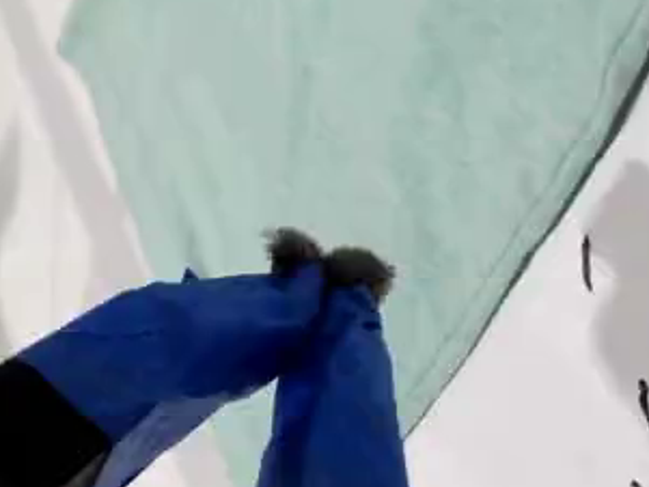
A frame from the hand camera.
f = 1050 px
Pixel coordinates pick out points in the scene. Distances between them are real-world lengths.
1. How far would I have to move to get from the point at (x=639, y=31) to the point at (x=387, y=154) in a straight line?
About 7.6 cm, straight-line.
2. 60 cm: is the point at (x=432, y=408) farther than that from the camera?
no
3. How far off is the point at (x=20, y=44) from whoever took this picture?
The point at (x=20, y=44) sits about 55.5 cm away.
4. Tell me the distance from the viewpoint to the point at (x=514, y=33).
Roughly 23.9 cm.
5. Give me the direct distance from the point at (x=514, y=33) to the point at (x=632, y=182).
Straight line: 4.7 cm.
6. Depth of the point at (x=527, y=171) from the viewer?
About 23.3 cm.
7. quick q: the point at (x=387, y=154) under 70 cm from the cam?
yes
